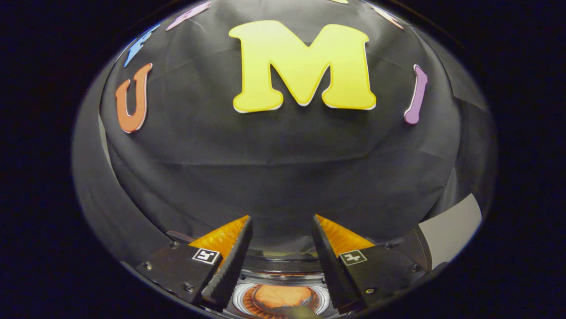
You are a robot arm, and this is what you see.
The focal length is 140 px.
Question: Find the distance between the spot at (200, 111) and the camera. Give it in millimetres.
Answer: about 319 mm

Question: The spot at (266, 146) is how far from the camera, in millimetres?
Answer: about 377 mm

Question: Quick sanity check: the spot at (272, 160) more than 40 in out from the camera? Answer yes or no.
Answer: no

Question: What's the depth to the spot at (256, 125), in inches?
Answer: about 13.6 in

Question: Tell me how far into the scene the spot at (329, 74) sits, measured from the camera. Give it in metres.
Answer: about 0.269 m

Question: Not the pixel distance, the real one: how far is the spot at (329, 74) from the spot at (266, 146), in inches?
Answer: about 10.6 in

